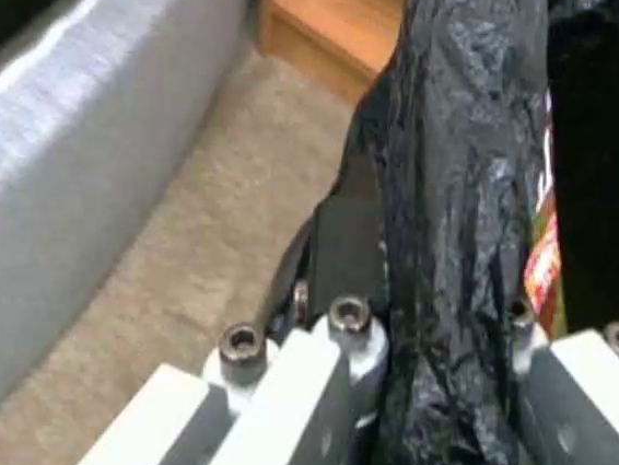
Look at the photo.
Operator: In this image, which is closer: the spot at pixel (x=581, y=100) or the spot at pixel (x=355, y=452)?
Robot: The spot at pixel (x=355, y=452).
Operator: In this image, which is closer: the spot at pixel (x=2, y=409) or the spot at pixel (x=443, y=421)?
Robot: The spot at pixel (x=443, y=421).
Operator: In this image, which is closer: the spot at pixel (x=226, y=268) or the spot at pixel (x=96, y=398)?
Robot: The spot at pixel (x=96, y=398).
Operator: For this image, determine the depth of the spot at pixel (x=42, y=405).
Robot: Roughly 45.9 centimetres.
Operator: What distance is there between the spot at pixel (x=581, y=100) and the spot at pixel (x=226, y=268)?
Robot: Roughly 40.5 centimetres.
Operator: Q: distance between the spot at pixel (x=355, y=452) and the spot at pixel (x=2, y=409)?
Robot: Roughly 44.2 centimetres.
